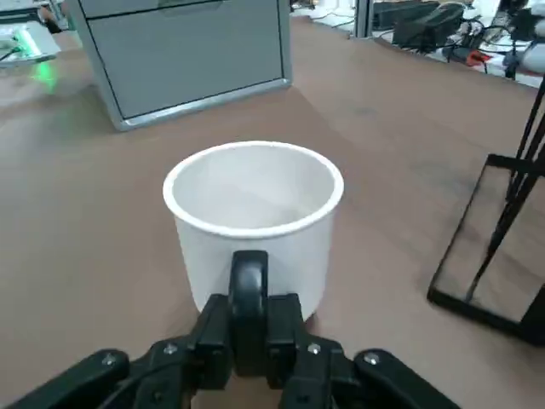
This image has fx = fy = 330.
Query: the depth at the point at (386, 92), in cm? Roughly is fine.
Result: 59cm
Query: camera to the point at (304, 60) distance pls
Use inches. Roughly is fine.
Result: 32in
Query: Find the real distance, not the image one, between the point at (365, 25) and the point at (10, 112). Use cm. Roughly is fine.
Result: 92cm
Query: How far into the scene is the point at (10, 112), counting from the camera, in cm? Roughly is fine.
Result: 69cm
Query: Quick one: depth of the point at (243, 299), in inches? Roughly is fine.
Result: 5in
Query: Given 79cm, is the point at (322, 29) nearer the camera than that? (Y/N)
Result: N
